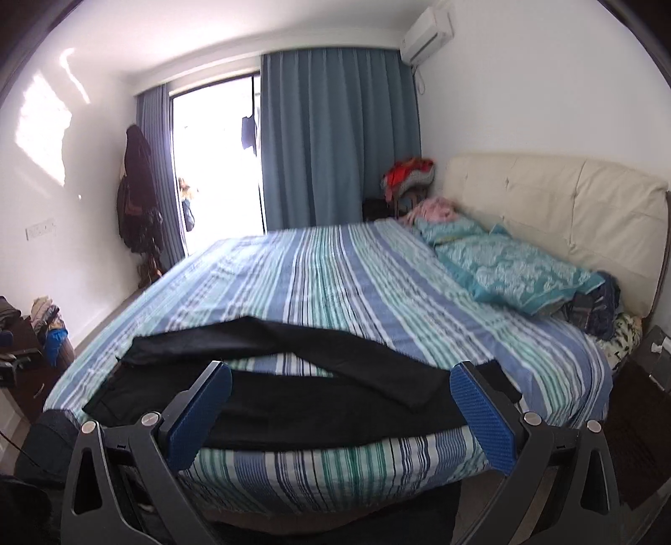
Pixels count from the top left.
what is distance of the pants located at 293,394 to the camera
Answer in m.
0.45 metres
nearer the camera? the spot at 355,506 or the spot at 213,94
the spot at 355,506
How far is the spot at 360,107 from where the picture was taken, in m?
2.20 metres
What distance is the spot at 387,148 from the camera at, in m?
2.45 metres
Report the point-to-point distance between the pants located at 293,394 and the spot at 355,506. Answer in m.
0.26 metres
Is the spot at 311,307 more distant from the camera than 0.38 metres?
yes
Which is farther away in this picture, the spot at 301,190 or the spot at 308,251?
the spot at 301,190
